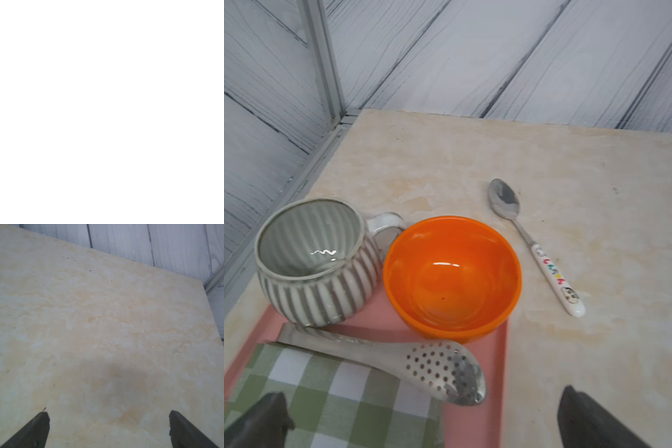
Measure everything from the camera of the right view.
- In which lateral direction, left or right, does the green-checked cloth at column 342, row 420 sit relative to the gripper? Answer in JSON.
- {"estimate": "left"}
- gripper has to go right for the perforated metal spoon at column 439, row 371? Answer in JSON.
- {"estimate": true}
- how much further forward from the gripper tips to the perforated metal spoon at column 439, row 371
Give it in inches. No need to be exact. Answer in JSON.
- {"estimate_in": 3}
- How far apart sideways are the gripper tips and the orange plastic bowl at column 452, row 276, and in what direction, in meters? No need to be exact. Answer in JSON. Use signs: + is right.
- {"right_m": 0.03}
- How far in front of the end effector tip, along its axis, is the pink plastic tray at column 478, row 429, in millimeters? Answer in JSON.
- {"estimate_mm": 68}
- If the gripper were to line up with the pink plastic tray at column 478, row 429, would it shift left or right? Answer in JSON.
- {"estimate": "right"}
